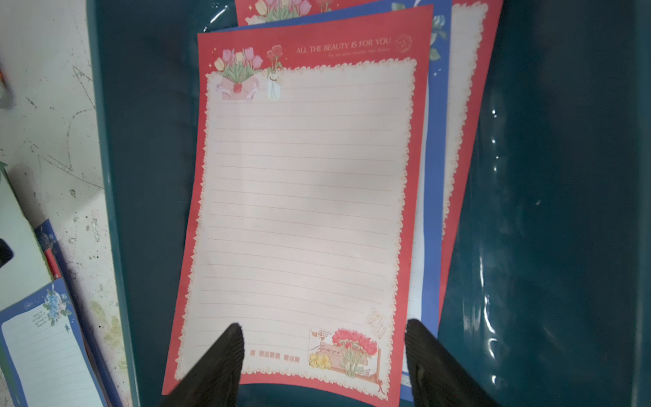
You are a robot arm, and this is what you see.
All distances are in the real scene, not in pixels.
The spot at pixel x=362, y=331 and the spot at pixel x=351, y=22: distance? Answer: roughly 19.6 cm
The spot at pixel x=282, y=30 and the spot at pixel x=68, y=182: distance? Answer: roughly 28.2 cm
The spot at pixel x=347, y=166 and the spot at pixel x=104, y=367: distance? Answer: roughly 34.0 cm
What's the distance from my viewpoint to the spot at pixel x=362, y=331? Answer: roughly 17.1 cm
